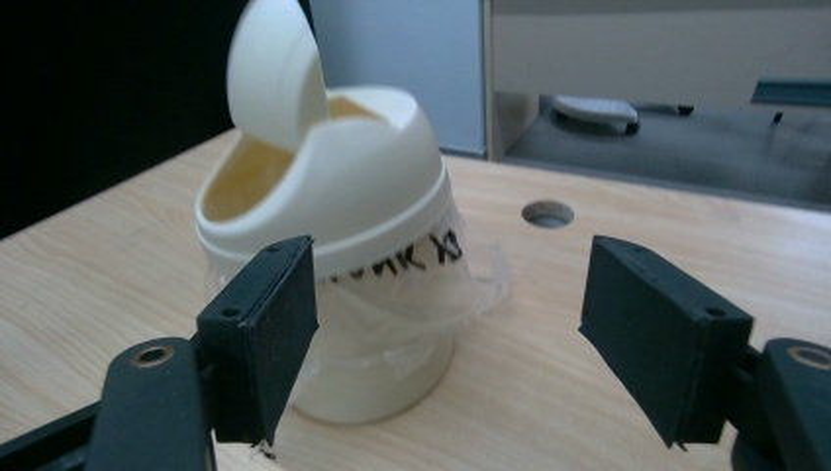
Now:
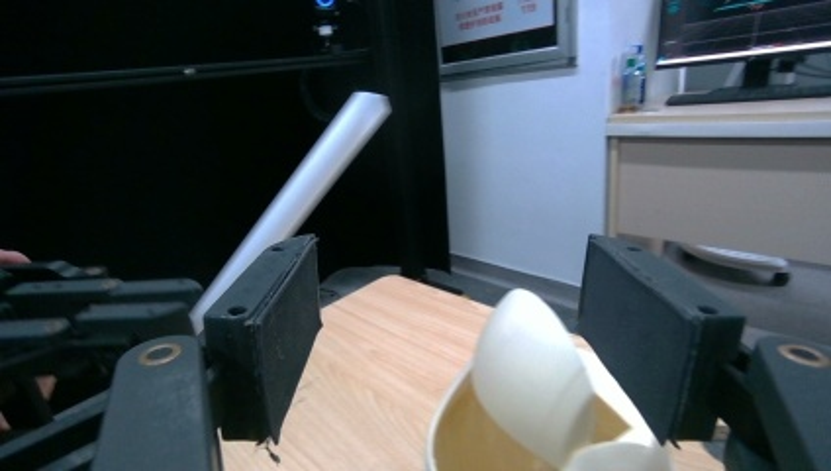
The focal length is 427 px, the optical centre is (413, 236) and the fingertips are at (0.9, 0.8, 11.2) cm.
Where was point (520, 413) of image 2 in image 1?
[255, 99]
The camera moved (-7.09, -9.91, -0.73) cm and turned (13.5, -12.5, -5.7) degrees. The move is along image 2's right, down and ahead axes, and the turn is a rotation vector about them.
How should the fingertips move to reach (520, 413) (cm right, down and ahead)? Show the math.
Same point in image 1: (255, 99)
Lens distortion: small
Without the rotation = (255, 99) rotated by (-13.5, 12.5, 5.7) degrees = (368, 199)
Shift in y = 199 - 413 = -214 px
Pixels from centre = 199 - 236 = -37 px
Depth = (focal length * move down - pixels from centre * move ahead) / shift = (427 * (-9.91) - (-37) * (-0.73)) / (-214) = (-4231.57 - 27.01) / (-214) = -4258.58 / (-214) = 19.9 cm
Right of the camera = (x - centre x) * depth / focal length = (520 - 413) * 19.9 / 427 = 5.0 cm
Down from the camera = (y - centre y) * depth / focal length = (413 - 236) * 19.9 / 427 = 8.2 cm
Offset = (right, down, depth) - fingertips = (5.0, 8.2, 19.9) - (0.9, 0.8, 11.2) = (4.1, 7.4, 8.7) cm
Between the fingers? no
